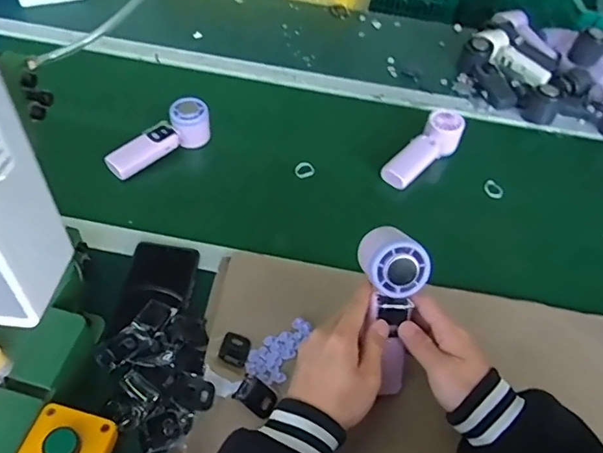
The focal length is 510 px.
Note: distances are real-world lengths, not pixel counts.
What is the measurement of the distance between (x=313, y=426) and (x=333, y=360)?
0.06 metres

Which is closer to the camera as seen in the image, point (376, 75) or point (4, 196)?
point (4, 196)

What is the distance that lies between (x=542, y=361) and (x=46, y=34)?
3.221 feet

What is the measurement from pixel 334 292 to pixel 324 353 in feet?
0.61

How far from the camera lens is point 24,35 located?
91.3 centimetres

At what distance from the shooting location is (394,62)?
1.00 meters

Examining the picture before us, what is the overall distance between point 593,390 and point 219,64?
0.76 meters

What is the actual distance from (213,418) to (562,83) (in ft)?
2.77

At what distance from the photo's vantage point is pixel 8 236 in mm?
201

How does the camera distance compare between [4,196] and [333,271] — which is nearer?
[4,196]

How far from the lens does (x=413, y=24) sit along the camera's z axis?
1.13 metres

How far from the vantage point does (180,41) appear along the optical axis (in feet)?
3.12

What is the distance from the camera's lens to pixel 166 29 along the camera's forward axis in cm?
96.0

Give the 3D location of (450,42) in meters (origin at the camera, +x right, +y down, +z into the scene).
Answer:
(0.314, -0.390, 1.098)

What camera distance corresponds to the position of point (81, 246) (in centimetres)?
55.4

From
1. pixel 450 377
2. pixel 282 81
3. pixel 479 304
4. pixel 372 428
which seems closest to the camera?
pixel 450 377

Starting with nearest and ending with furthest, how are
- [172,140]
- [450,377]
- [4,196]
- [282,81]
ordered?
[4,196] < [450,377] < [172,140] < [282,81]

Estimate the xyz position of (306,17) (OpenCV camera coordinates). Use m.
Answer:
(0.009, -0.441, 1.069)

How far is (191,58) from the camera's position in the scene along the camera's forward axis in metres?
0.92

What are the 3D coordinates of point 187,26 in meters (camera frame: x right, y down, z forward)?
(-0.224, -0.391, 0.976)

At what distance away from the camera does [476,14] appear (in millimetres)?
1781

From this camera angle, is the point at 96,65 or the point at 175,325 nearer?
the point at 175,325

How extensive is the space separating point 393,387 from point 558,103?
64.9 cm
